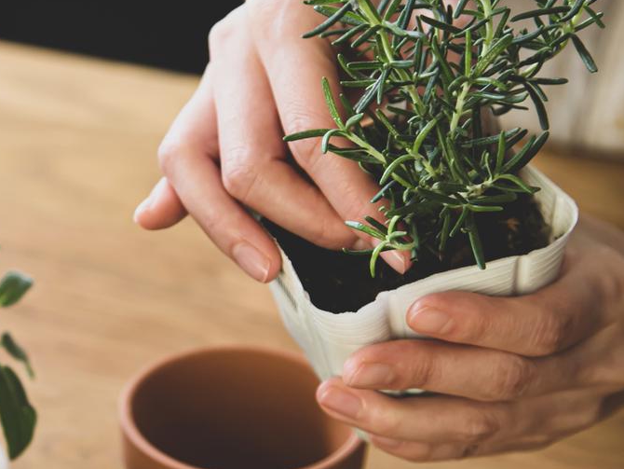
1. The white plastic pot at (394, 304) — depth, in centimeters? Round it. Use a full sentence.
The range from the camera to the white plastic pot at (394, 304) is 62 centimeters.
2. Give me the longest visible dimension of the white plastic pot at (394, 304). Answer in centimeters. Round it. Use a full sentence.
Along its longest axis, the white plastic pot at (394, 304) measures 10 centimeters.
